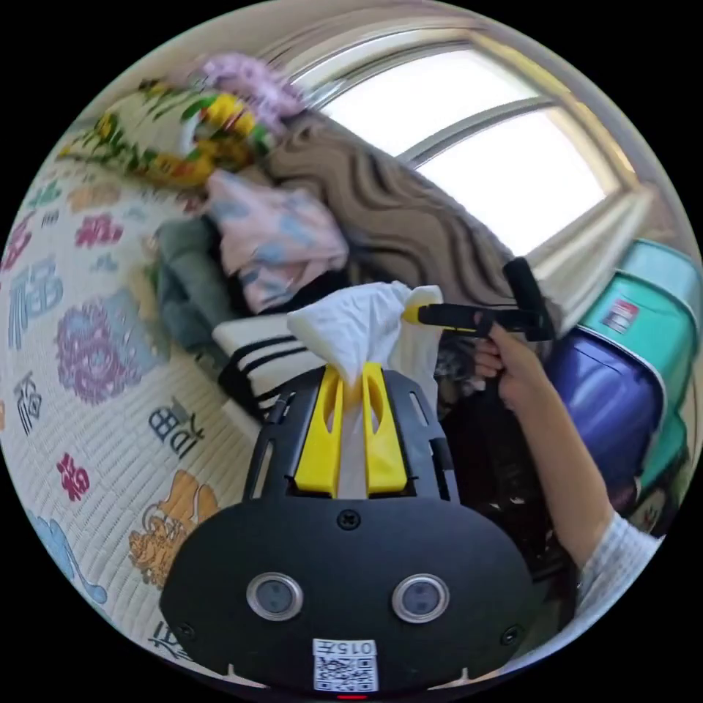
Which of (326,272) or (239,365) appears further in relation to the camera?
(326,272)

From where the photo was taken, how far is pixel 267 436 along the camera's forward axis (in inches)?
2.93

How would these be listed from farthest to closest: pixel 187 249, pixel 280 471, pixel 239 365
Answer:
pixel 187 249 → pixel 239 365 → pixel 280 471

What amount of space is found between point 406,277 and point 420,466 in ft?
1.729

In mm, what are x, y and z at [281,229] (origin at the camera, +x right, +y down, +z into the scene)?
(-129, -226, 307)

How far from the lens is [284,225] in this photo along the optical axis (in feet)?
1.031

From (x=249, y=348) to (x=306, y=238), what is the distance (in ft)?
0.791

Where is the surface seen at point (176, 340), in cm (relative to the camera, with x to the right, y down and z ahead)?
(-29.0, -2.8, 25.9)

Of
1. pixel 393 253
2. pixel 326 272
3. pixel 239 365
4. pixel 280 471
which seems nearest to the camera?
pixel 280 471

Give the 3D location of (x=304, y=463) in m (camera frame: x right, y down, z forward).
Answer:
(-0.018, 0.037, 0.066)

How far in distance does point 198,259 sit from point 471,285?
63.2cm

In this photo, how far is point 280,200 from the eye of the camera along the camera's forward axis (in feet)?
1.131

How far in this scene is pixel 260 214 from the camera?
0.285m

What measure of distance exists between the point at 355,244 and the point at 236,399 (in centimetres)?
46.8

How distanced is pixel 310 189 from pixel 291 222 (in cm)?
26.3

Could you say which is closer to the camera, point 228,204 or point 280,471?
point 280,471

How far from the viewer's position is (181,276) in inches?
10.49

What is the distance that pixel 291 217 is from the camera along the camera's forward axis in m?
0.333

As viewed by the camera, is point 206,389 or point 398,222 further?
point 398,222

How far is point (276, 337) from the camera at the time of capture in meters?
0.270

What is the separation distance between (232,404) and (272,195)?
0.427 metres

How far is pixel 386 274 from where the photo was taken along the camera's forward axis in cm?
52.1

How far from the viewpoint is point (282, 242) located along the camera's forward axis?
0.303 meters
